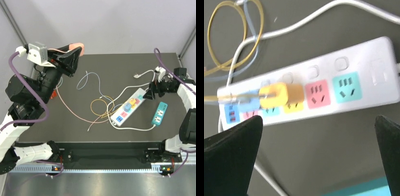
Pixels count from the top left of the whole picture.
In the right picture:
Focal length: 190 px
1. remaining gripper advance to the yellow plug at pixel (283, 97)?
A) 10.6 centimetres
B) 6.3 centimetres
B
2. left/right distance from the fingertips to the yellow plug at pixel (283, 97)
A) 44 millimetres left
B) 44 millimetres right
A
